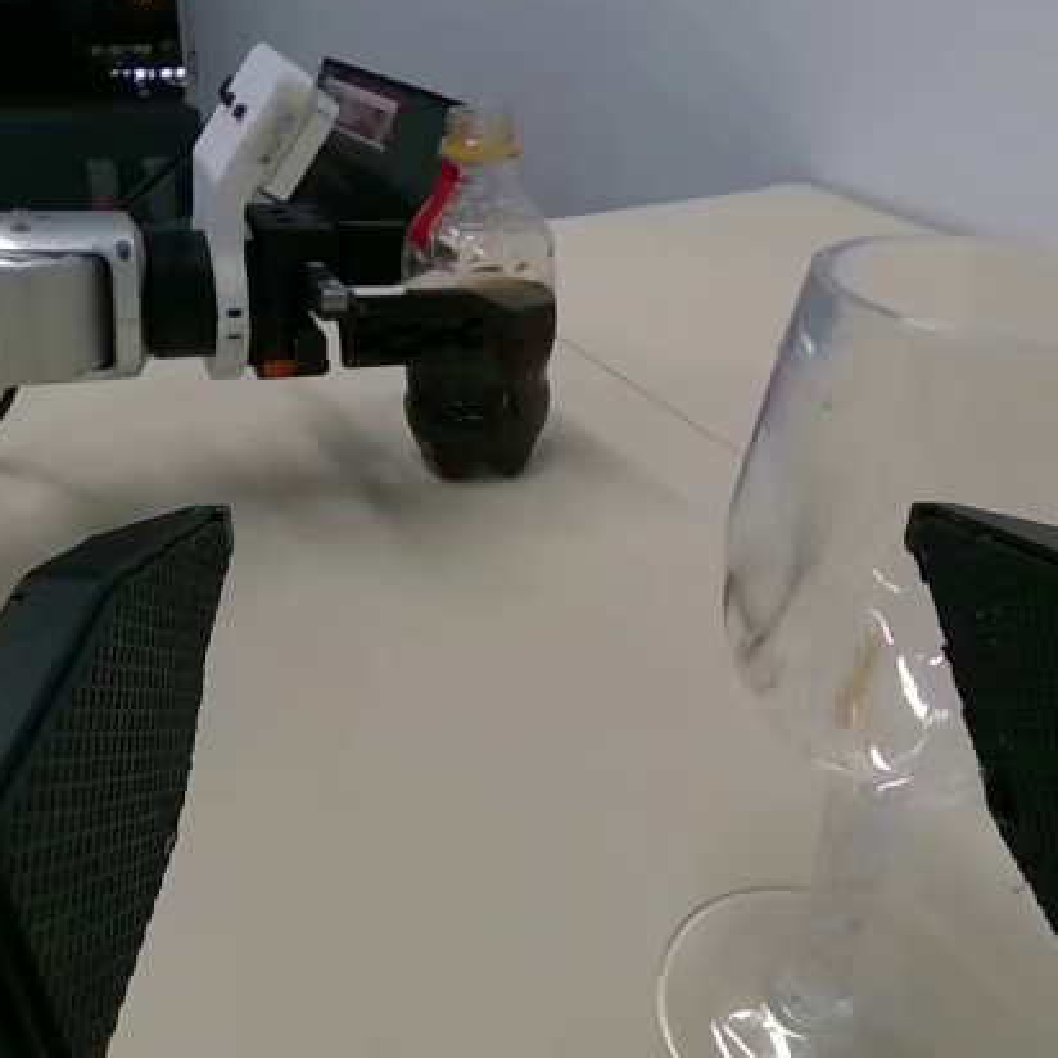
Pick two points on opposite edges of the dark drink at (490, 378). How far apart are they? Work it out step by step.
True size ≈ 5.9 cm
Opposite edges: (409, 371), (547, 384)
Size in the image = √((547 - 409)² + (384 - 371)²) = 139 px
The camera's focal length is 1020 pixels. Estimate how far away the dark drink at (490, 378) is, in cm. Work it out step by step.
Depth = focal length · true size / size in the image = 1020 · 5.9 / 139 = 43.3 cm
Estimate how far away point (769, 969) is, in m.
0.238
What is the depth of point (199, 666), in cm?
9.2
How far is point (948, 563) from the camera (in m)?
0.097
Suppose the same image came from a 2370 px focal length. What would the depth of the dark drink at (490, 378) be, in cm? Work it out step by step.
Depth = focal length · true size / size in the image = 2370 · 5.9 / 139 = 100.6 cm
